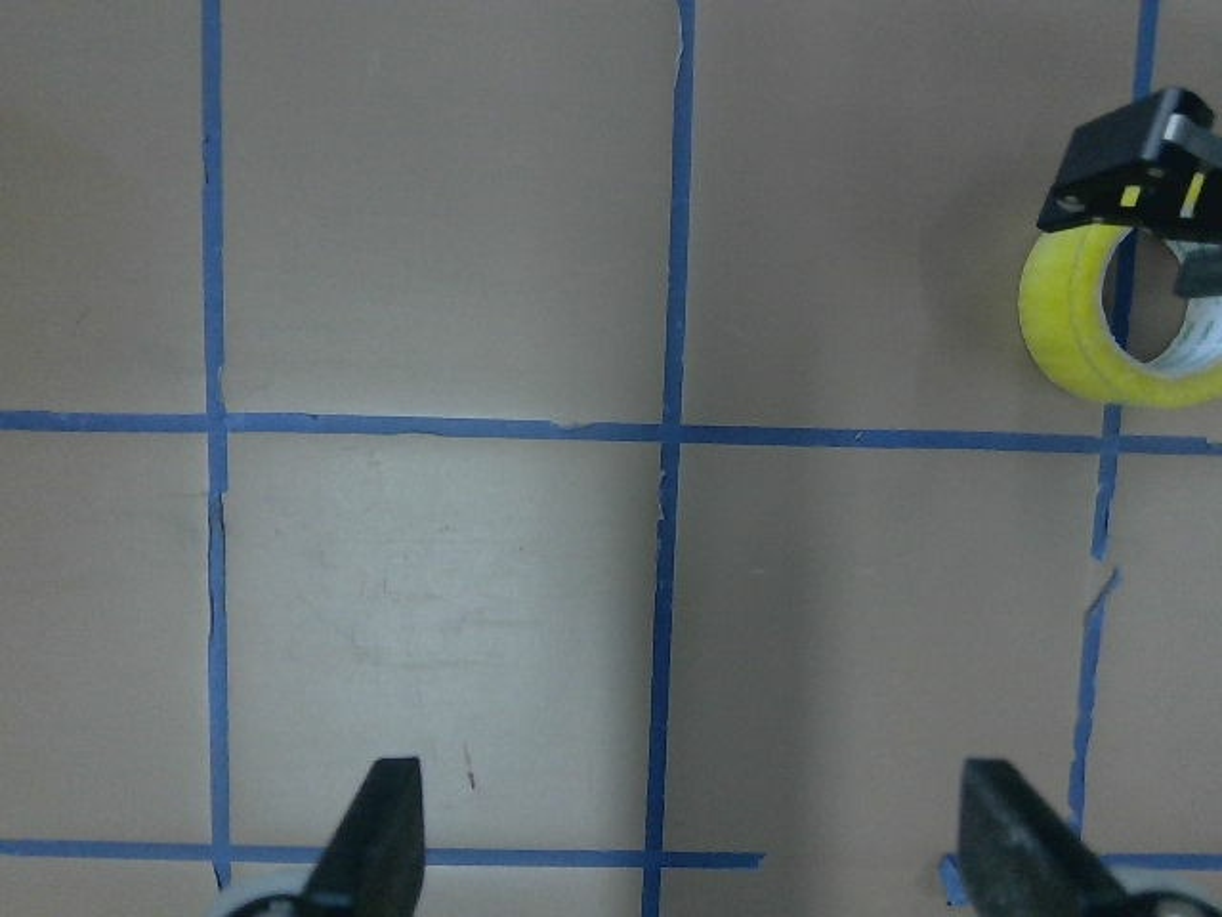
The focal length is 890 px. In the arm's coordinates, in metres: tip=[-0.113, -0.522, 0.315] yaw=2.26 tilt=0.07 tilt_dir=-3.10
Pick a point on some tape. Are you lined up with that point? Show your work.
Tape: pixel (1062, 319)
Spot straight below the gripper: (621, 532)
Error right in the image: about 0.218 m
Error up in the image: about 0.106 m
Image right, in the arm's axes = (cos(yaw), sin(yaw)) = (cos(2.26), sin(2.26)) = (-0.636, 0.772)
Image up, in the arm's axes = (-sin(yaw), cos(yaw)) = (-0.772, -0.636)
Move = error right * image right + error up * image up = 0.218 * (-0.636, 0.772) + 0.106 * (-0.772, -0.636) = (-0.220, 0.101) m
Target = tip + move = (-0.113, -0.522) + (-0.220, 0.101) = (-0.333, -0.421) m
Length of the move = sqrt((-0.220)^2 + 0.101^2) = 0.242 m
Lined up (within 0.02 m)? 0.242 >= 0.02, so no
